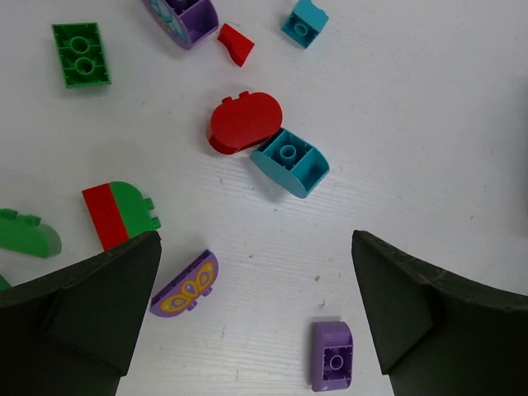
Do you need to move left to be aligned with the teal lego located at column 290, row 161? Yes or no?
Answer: No
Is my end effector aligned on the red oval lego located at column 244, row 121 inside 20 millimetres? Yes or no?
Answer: No
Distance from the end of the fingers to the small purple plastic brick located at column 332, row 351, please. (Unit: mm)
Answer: Around 198 millimetres
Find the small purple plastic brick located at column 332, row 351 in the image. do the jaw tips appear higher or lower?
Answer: Higher
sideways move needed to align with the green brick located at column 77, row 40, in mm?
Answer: Left: 137 millimetres
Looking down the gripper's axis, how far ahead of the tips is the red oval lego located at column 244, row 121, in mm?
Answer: Around 138 millimetres
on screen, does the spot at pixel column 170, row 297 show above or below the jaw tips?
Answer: Below
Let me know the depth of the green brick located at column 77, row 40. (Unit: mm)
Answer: Around 242 millimetres
